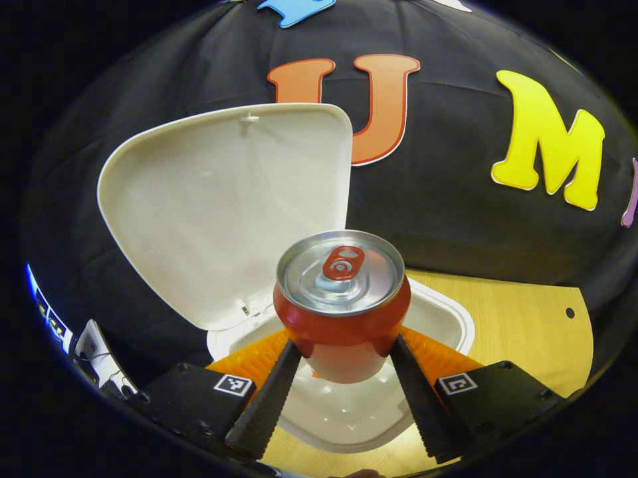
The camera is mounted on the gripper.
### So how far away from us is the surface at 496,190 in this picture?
Depth: 0.277 m.

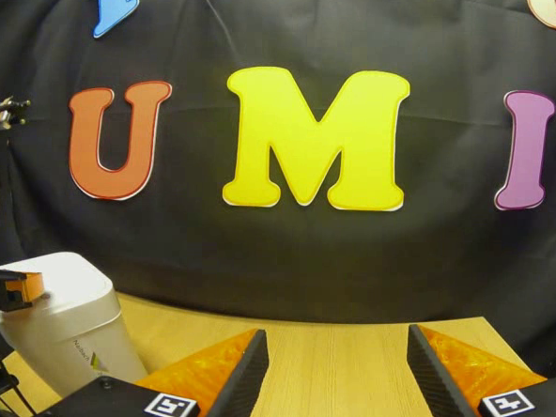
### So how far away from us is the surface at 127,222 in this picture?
Depth: 0.679 m.

